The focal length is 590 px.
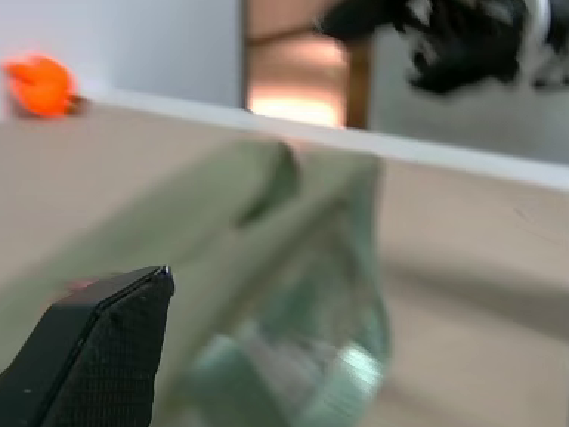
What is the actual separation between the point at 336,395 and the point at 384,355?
48 mm

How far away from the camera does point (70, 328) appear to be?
0.243ft

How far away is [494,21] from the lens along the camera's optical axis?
1.005 feet

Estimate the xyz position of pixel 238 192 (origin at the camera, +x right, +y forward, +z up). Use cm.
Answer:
(-1.9, 25.8, 0.9)

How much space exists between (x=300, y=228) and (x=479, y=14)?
0.163 m

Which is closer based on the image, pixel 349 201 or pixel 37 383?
pixel 37 383

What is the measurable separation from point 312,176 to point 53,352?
0.221m

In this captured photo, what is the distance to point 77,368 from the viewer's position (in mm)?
67

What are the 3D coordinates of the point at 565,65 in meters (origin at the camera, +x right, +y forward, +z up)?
(0.172, 0.351, 0.091)

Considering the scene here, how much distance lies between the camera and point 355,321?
0.959ft

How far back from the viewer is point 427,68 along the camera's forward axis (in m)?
0.309

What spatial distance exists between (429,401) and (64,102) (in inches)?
27.90

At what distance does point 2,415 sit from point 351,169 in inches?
9.38

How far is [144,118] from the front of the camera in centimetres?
86.5

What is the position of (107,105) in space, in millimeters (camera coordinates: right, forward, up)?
(-265, 912, 162)

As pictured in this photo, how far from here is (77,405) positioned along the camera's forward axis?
0.217 feet

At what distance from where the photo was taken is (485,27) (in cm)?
30.8

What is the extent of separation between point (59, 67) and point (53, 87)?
4.1 cm

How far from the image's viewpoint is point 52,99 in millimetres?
851
